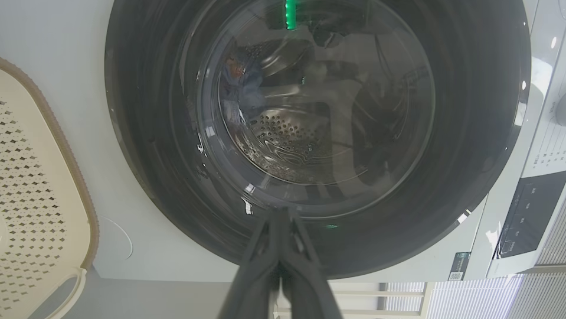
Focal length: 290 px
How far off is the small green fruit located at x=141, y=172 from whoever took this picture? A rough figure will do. No small green fruit in this image.
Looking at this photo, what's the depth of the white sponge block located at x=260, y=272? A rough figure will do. No white sponge block in this image.
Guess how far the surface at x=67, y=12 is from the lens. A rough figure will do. 35 cm.
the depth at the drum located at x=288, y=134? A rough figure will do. 41 cm.
